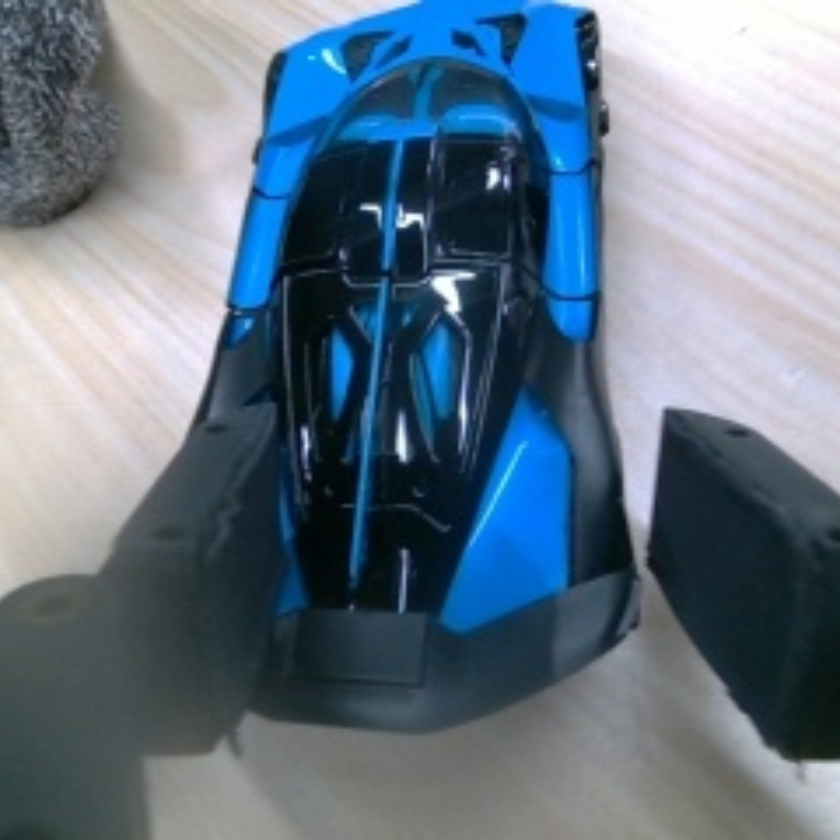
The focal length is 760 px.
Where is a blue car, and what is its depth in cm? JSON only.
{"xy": [411, 330], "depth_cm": 9.3}
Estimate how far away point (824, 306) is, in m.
0.134
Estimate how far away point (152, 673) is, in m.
0.067
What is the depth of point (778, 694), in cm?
7.0
